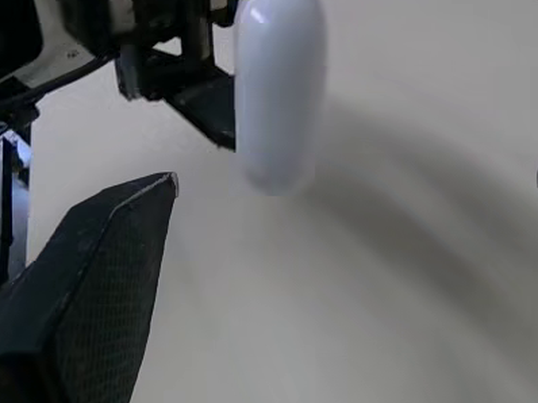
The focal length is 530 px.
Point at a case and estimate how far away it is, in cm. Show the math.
Location: (277, 77)
Edge pixels: (234, 81), (325, 81)
Apparent size = 325 − 234 = 91 px
Physical size ≈ 2.1 cm
Distance = focal length × physical size / apparent size = 530 × 2.1 / 91 = 12.2 cm
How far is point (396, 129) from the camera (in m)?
0.313
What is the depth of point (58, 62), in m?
0.201
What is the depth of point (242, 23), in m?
0.118
